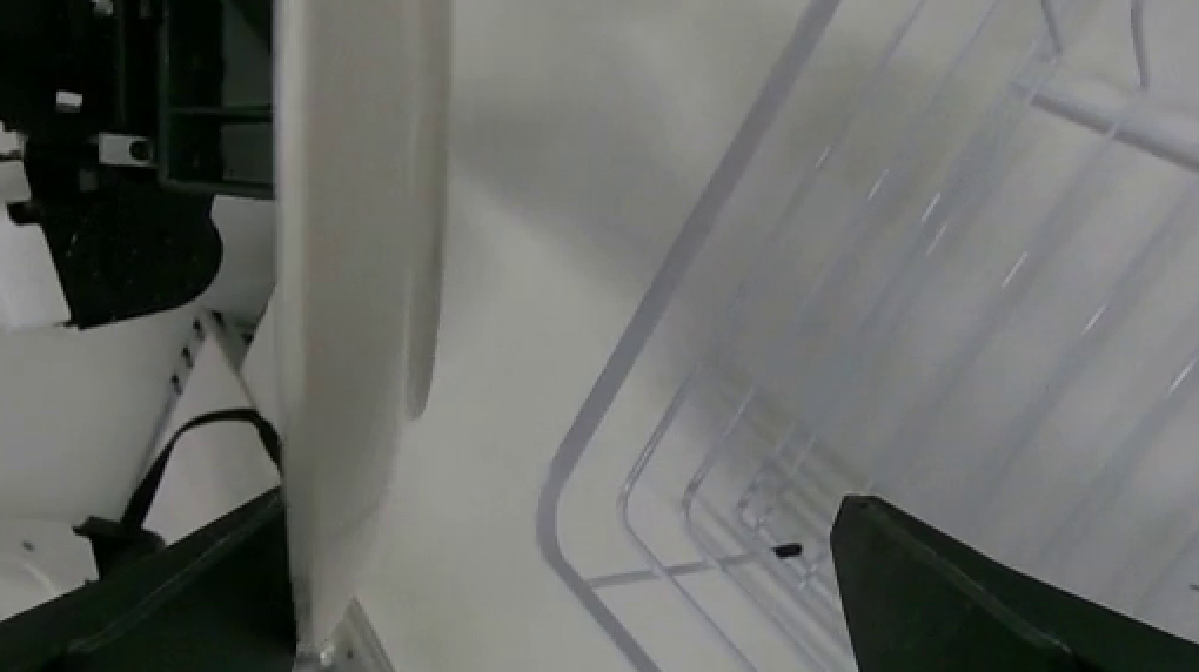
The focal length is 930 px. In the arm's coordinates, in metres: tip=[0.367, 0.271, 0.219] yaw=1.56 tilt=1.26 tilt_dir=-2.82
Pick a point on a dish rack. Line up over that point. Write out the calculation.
Dish rack: pixel (988, 280)
Spot straight below the gripper: (1050, 577)
Error right in the image ≈ -0.006 m
Error up in the image ≈ 0.107 m
Image right, in the arm's axes = (cos(yaw), sin(yaw)) = (cos(1.56), sin(1.56)) = (0.011, 1.000)
Image up, in the arm's axes = (-sin(yaw), cos(yaw)) = (-1.000, 0.011)
Move = error right * image right + error up * image up = -0.006 * (0.011, 1.000) + 0.107 * (-1.000, 0.011) = (-0.107, -0.005) m
Goal = tip + move = (0.367, 0.271) + (-0.107, -0.005) = (0.260, 0.266) m
Distance to move = sqrt((-0.107)^2 + (-0.005)^2) = 0.107 m
Lined up already (within 0.02 m)? 0.107 >= 0.02, so no
